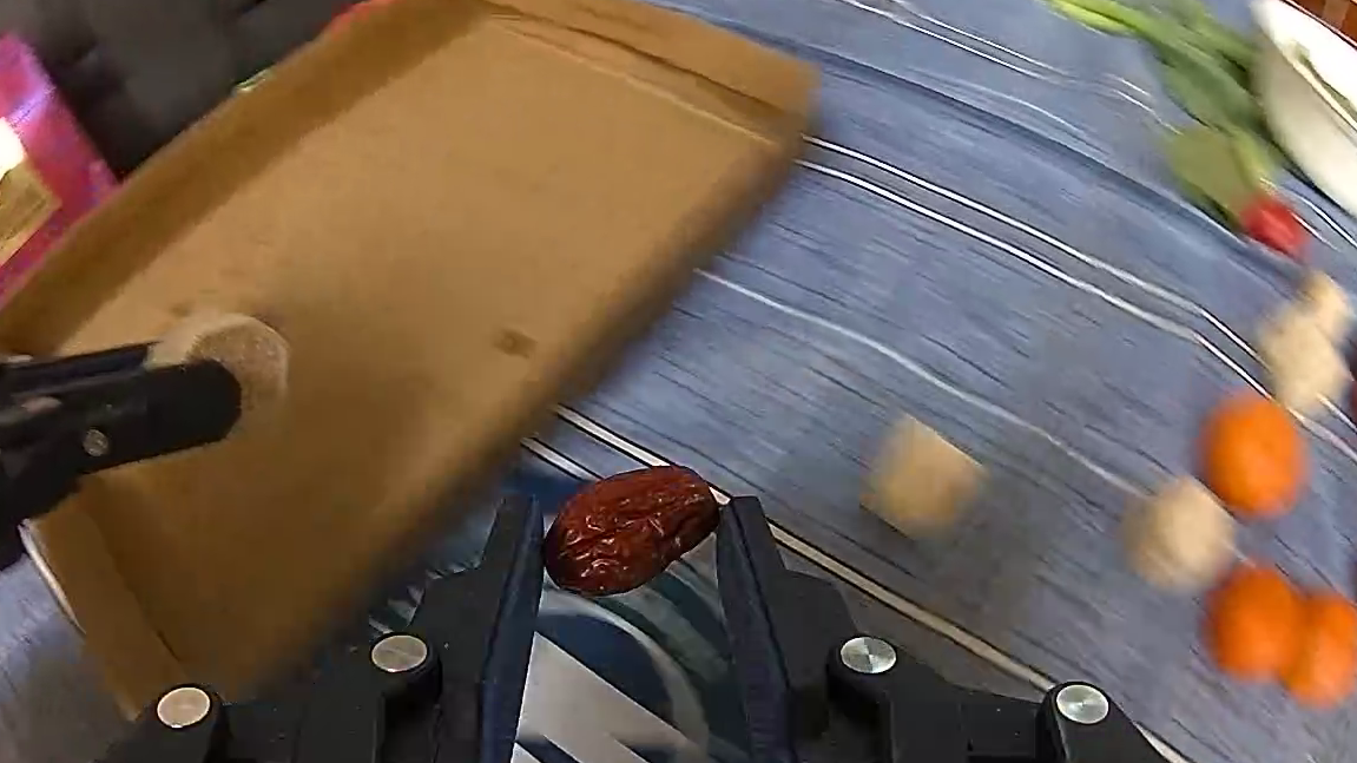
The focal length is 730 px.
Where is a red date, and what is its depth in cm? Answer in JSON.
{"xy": [623, 526], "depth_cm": 11.5}
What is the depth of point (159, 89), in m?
0.84
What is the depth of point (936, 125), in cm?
28.1
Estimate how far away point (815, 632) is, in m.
0.08
